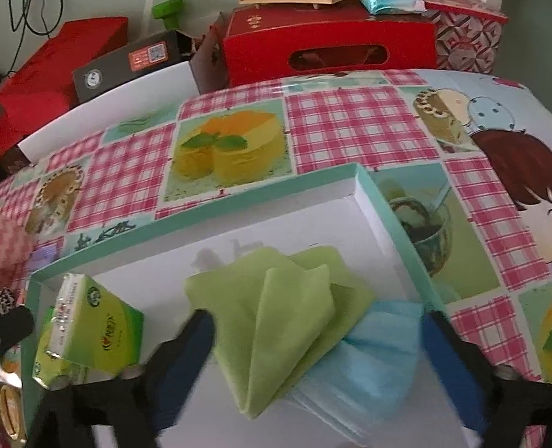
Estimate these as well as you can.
Which is closer to the camera if you compare the point at 226,78 and the point at 539,129? -> the point at 539,129
Are the camera and the point at 117,312 separated by more than 30 cm? True or false? -> false
How much more distant from the viewpoint is the point at 235,158 than the point at 491,376 in centimetres? -> about 18.8 cm
